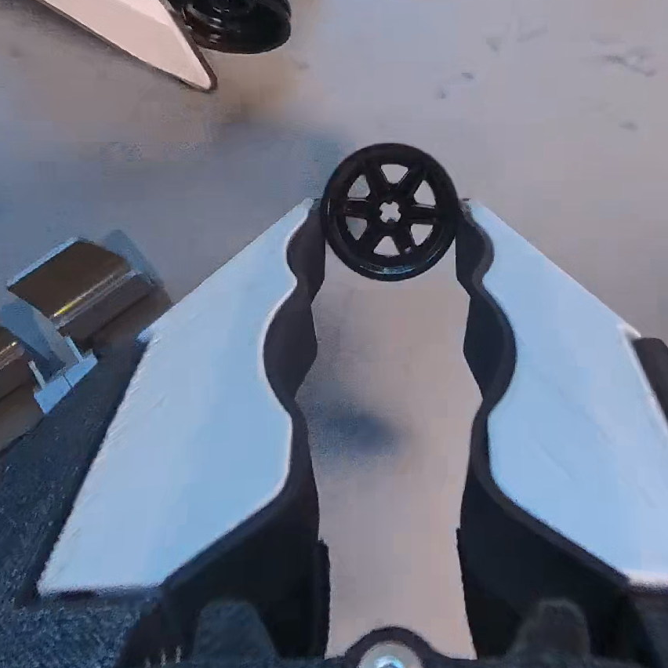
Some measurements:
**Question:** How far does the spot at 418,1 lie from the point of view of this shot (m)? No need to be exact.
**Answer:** 0.17 meters or so.

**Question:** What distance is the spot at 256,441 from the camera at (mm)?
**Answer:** The spot at 256,441 sits about 81 millimeters away.

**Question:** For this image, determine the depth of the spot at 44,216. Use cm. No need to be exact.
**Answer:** 17 centimeters.

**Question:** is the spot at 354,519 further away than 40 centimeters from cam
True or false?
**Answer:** false

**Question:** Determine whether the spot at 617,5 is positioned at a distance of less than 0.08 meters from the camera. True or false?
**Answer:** false

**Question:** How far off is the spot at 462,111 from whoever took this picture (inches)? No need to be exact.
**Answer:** Approximately 7 inches.

